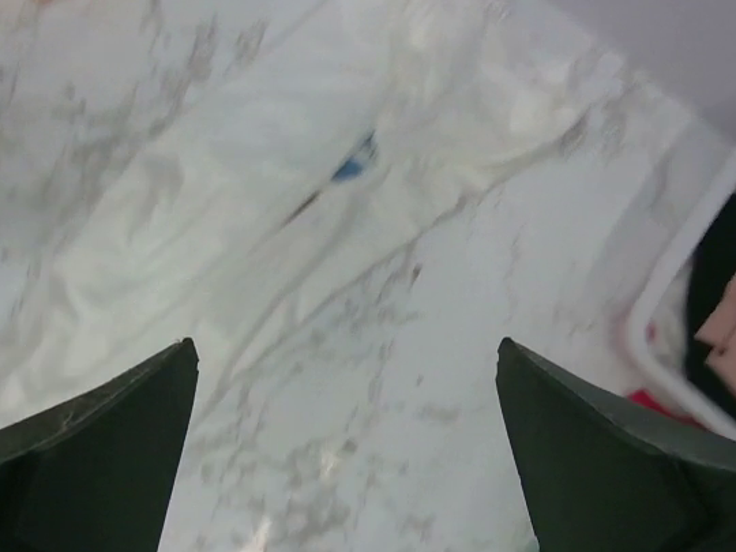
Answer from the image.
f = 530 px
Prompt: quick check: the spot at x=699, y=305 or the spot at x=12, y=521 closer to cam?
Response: The spot at x=12, y=521 is nearer the lens.

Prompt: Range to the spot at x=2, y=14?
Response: About 0.482 m.

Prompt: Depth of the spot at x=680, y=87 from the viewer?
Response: 0.540 m or so.

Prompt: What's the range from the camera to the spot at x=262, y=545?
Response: 0.433 m.

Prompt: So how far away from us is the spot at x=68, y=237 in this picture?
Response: Maybe 0.456 m.

